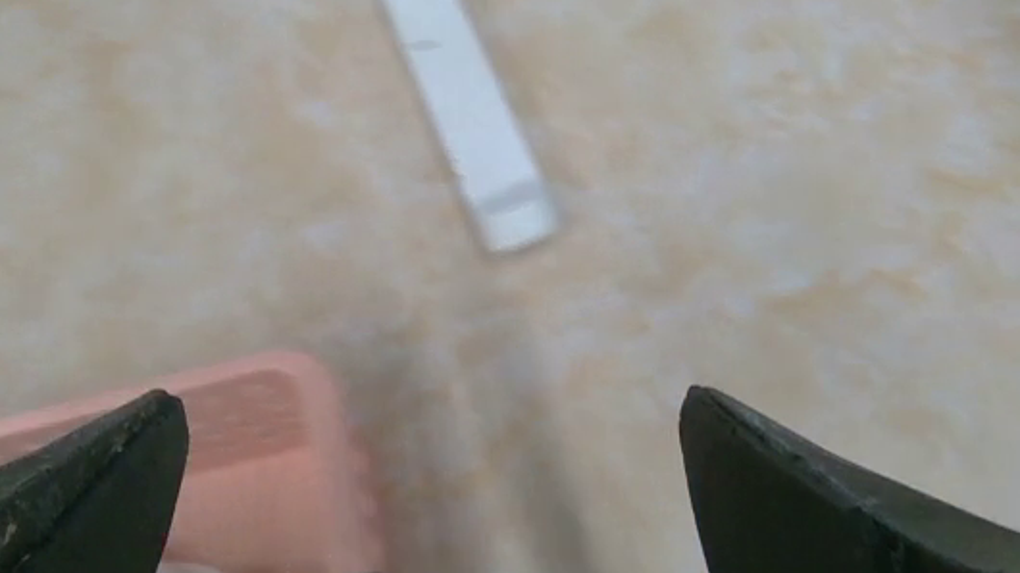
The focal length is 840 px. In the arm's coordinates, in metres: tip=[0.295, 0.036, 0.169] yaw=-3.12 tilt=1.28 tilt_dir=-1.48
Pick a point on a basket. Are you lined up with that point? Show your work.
Basket: pixel (276, 502)
Spot straight below the gripper: (536, 519)
Error right in the image ≈ -0.093 m
Error up in the image ≈ 0.007 m
Image right, in the arm's axes = (cos(yaw), sin(yaw)) = (cos(-3.12), sin(-3.12)) = (-1.000, -0.022)
Image up, in the arm's axes = (-sin(yaw), cos(yaw)) = (0.022, -1.000)
Move = error right * image right + error up * image up = -0.093 * (-1.000, -0.022) + 0.007 * (0.022, -1.000) = (0.093, -0.005) m
Target = tip + move = (0.295, 0.036) + (0.093, -0.005) = (0.388, 0.031) m
Distance to move = sqrt(0.093^2 + (-0.005)^2) = 0.093 m
Lined up (within 0.02 m)? 0.093 >= 0.02, so no
